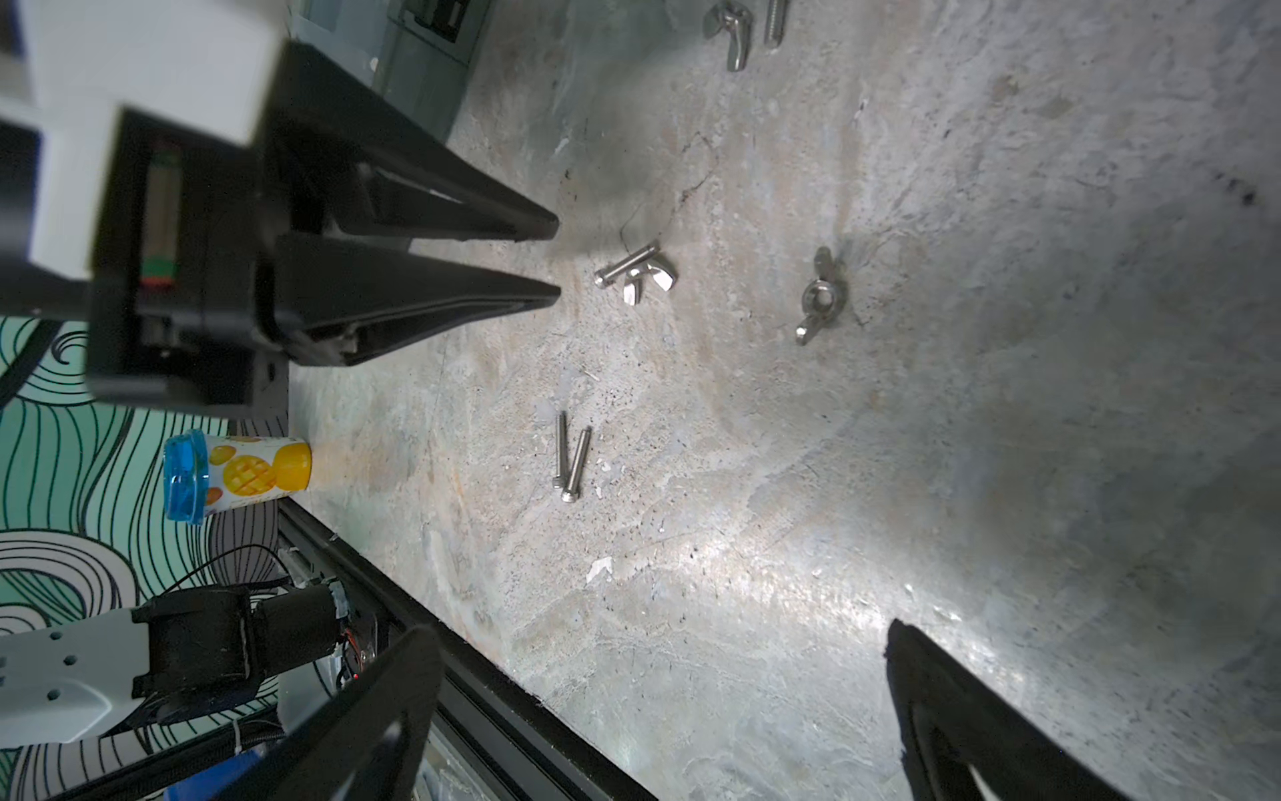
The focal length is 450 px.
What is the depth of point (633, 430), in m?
0.21
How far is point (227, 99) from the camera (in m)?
0.07
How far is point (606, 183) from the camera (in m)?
0.22
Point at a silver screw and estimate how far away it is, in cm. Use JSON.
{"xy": [571, 493], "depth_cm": 22.6}
